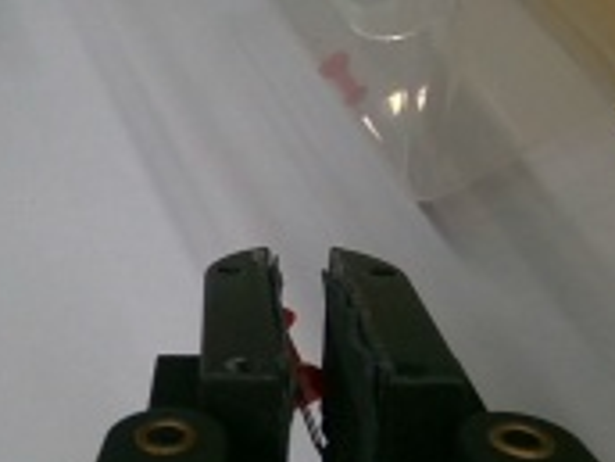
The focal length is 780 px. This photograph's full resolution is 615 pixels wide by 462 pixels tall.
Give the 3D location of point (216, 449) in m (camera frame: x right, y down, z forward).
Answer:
(-0.008, 0.019, 0.067)

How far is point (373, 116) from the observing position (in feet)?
0.695

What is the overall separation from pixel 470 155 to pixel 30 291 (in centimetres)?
12.5

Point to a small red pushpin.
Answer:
(298, 356)

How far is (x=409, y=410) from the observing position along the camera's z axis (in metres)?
0.073

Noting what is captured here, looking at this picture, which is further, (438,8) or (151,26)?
(151,26)

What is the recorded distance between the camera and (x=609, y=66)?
0.606 ft

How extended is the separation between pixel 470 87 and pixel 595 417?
0.087 meters

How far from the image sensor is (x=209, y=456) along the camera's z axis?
66 mm

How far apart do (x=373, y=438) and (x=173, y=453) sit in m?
0.020

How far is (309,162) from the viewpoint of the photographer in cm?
23.1

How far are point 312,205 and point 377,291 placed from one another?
13.3 centimetres

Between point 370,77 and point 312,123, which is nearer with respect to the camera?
point 370,77

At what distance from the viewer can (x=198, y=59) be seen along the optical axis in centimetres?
25.3

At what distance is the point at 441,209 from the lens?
0.222 m

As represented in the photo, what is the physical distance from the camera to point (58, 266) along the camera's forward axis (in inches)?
8.61

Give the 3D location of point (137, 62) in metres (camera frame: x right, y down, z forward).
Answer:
(-0.056, -0.055, 0.253)

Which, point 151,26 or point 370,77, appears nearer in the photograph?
point 370,77
